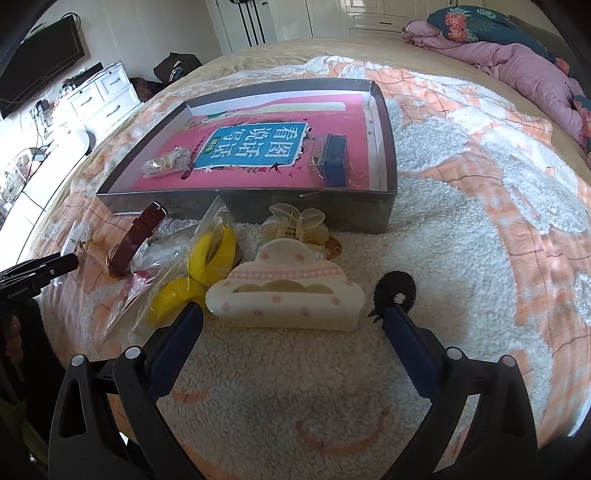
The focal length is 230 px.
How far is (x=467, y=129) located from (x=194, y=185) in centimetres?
34.8

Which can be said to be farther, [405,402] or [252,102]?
[252,102]

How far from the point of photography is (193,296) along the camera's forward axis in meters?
0.107

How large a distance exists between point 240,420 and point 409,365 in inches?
3.35

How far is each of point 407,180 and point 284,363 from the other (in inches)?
6.41

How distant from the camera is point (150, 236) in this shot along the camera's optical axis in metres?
0.138

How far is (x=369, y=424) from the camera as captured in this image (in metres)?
0.077

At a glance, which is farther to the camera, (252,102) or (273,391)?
(252,102)

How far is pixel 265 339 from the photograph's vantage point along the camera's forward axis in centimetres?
11.1

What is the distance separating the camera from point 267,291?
0.341 ft

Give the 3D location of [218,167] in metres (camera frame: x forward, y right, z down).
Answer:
(0.212, -0.076, -0.076)

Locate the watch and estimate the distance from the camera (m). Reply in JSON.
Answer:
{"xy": [139, 240], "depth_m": 0.131}

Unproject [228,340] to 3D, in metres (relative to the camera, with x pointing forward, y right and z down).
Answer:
(0.113, -0.036, 0.054)

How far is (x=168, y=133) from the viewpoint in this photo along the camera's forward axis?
285 millimetres

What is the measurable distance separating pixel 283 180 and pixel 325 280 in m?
0.111

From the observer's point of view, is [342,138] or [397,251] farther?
[342,138]

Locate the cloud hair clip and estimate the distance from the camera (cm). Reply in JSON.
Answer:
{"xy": [284, 295], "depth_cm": 10.2}

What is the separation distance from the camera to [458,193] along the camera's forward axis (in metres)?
0.143

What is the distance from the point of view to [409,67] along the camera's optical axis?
0.416 m
